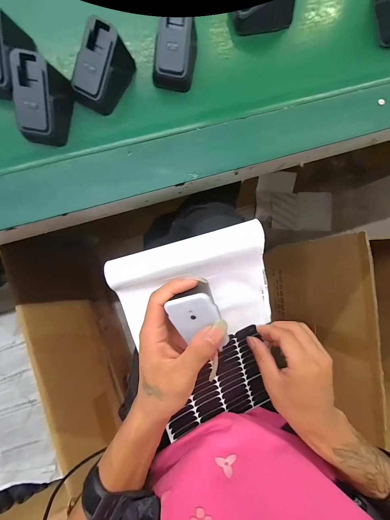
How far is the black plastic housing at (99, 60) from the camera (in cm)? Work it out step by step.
Opposite edges: (111, 24), (87, 107)
True size ~ 8.4 cm
Size in the image = sqrt((111 - 87)**2 + (107 - 24)**2) = 86 px
Focal length ~ 230 px
Distance = focal length * true size / size in the image = 230 * 8.4 / 86 = 22.5 cm
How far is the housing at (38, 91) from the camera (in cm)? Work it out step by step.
Opposite edges: (37, 52), (44, 145)
True size ~ 8.8 cm
Size in the image = sqrt((44 - 37)**2 + (145 - 52)**2) = 93 px
Distance = focal length * true size / size in the image = 230 * 8.8 / 93 = 21.8 cm
